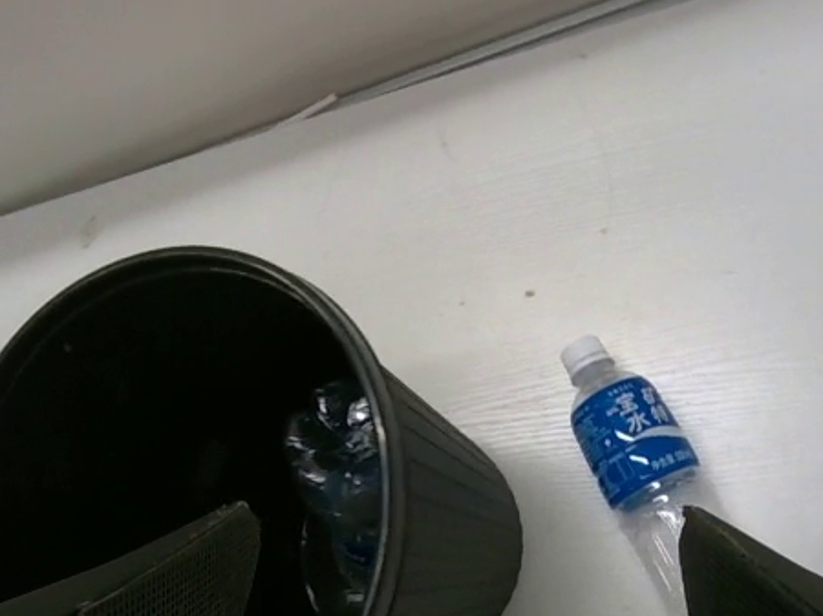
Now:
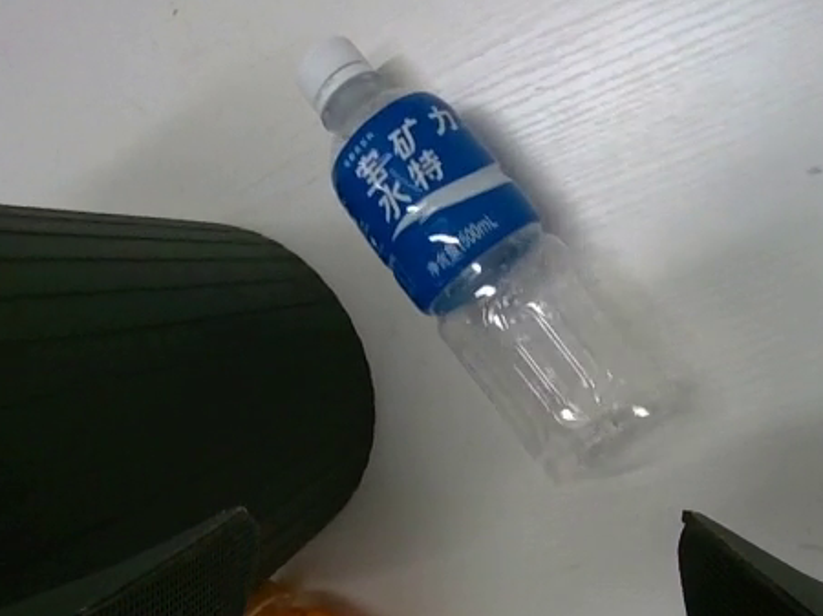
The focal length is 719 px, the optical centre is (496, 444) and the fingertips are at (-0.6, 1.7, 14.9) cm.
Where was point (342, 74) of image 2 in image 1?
[594, 356]
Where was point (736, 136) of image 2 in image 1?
[805, 458]
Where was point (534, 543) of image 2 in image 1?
out of view
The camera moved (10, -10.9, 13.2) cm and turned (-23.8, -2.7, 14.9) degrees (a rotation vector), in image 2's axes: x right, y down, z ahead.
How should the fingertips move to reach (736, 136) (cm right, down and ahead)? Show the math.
In image 1: (805, 458)
Lens distortion: small
Without the rotation = (805, 458) rotated by (23.8, 2.7, -14.9) degrees = (833, 43)
Parallax in x = 833 - 736 = 97 px
Pixels from centre = 833 - 496 = 337 px
Depth = (focal length · move right - pixels from centre · move ahead) / parallax = (719 · 10 - 337 · 13.2) / 97 = (7190 - 4448.4) / 97 = 2741.6 / 97 = 28.3 cm
Right of the camera = (x - centre x) · depth / focal length = (736 - 496) · 28.3 / 719 = 9.4 cm
Down from the camera = (y - centre y) · depth / focal length = (136 - 444) · 28.3 / 719 = -12.1 cm
From the fingertips = (right, down, depth) - fingertips = (9.4, -12.1, 28.3) - (-0.6, 1.7, 14.9) = (10.0, -13.8, 13.4) cm
Would closing now pinch that exact spot? no
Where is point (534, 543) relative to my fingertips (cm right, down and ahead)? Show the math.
In image 1: out of view, so can't triangulate
Depth ≈ 36.6 cm
Right of the camera = (x - centre x) · depth / focal length = (534 - 496) · 36.6 / 719 = 1.9 cm
Down from the camera = (y - centre y) · depth / focal length = (543 - 444) · 36.6 / 719 = 5.0 cm
From the fingertips = (right, down, depth) - fingertips = (1.9, 5.0, 36.6) - (-0.6, 1.7, 14.9) = (2.5, 3.3, 21.7) cm
Would closing now pinch that exact spot? no
